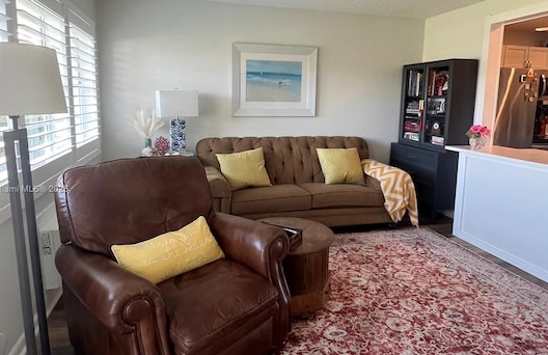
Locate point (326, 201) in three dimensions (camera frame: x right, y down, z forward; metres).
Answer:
(0.51, 0.24, 4.10)

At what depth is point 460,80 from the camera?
444 centimetres

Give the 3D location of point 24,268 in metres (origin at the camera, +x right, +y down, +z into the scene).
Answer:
(-0.95, 0.35, 1.60)

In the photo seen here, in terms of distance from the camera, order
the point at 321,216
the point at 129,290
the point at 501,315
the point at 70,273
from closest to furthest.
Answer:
the point at 129,290, the point at 70,273, the point at 501,315, the point at 321,216

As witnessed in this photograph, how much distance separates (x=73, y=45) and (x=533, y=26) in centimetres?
511

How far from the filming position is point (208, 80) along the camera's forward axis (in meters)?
4.59

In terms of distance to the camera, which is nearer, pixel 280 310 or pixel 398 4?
pixel 280 310

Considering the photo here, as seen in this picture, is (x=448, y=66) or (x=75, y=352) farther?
(x=448, y=66)

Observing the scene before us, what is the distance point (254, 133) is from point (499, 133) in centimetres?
272

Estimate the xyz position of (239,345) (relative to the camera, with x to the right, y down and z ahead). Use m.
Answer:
(-0.15, 0.74, 1.84)

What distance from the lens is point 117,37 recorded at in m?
4.26

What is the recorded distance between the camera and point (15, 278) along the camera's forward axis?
201cm

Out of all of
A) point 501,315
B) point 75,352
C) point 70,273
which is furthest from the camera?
point 501,315

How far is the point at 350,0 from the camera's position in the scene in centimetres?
432

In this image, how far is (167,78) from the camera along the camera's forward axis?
448 centimetres

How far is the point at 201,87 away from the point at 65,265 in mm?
3043

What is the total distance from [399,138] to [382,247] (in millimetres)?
1969

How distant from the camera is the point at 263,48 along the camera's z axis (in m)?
4.66

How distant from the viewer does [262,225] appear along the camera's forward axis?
2.21 metres

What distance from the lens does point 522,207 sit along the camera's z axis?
10.8 ft

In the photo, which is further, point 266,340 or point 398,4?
point 398,4

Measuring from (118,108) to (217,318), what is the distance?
3.28 metres

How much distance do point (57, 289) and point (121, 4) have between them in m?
2.88
